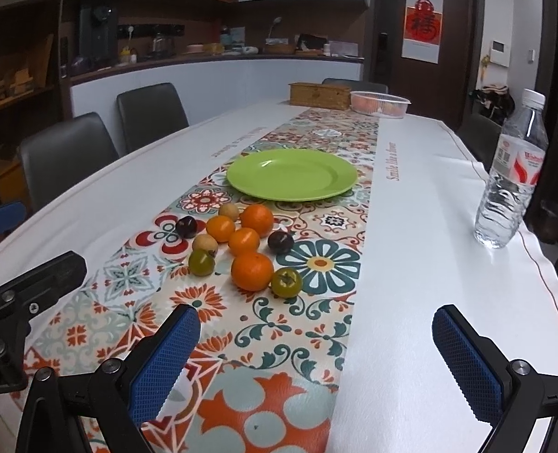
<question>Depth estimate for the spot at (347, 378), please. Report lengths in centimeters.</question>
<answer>About 18.8 centimeters from the camera.</answer>
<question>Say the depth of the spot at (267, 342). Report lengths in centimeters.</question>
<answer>Somewhere near 22.1 centimeters.</answer>
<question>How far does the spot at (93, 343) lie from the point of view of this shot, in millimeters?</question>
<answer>206 millimeters or so.</answer>
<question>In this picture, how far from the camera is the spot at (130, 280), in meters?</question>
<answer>Its depth is about 0.280 meters.</answer>
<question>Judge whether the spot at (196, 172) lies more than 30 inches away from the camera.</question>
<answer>Nope</answer>
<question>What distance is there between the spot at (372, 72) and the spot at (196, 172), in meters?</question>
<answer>About 2.181 meters apart.</answer>
